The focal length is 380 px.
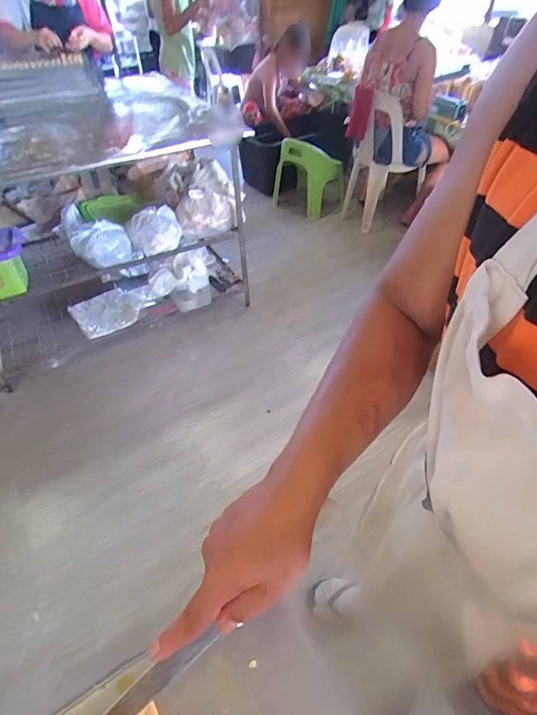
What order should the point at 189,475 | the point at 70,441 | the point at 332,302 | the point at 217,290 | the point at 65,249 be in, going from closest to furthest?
1. the point at 189,475
2. the point at 70,441
3. the point at 65,249
4. the point at 217,290
5. the point at 332,302

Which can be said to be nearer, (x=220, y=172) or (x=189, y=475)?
(x=189, y=475)

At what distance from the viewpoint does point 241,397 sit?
168.9cm

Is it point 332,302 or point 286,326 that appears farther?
point 332,302

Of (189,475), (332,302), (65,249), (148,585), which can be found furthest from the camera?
(332,302)

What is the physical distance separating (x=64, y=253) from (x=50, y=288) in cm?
19.2

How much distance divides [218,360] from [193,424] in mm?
399

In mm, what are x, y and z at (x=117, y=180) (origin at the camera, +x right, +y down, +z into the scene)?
(-904, -1057, 2267)

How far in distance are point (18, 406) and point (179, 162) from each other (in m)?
1.428

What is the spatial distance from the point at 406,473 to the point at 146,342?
1.635 m

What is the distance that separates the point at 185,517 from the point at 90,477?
43.0cm

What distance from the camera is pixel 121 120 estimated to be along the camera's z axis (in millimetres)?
1859

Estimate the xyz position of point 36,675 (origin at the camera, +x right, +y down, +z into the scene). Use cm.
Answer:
(-62.8, 86.0, 101.1)

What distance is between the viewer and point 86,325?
6.220ft

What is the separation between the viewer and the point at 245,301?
2.077m

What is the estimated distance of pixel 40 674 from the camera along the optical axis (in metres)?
1.011

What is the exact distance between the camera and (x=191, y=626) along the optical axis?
0.275m

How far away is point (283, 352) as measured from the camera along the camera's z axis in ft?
6.140

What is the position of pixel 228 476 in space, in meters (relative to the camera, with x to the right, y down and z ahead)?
(-0.150, 0.444, 1.393)

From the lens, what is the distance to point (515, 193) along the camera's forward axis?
19.5 cm

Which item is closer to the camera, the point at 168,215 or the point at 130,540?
the point at 130,540

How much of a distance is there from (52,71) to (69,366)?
62.28 inches

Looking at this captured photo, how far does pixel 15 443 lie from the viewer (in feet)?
5.073
